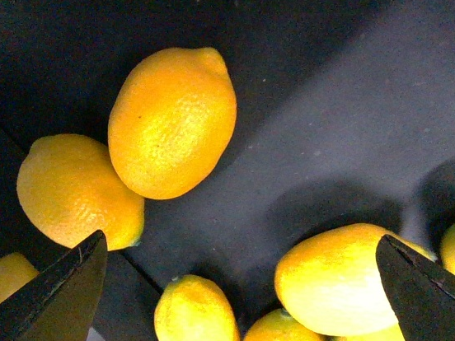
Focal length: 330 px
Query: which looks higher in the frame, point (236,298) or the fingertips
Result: The fingertips.
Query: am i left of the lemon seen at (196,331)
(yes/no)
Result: No.
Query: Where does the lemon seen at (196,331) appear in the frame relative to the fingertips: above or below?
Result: Below.
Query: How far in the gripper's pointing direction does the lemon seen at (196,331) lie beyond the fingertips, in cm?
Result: About 5.2 cm.
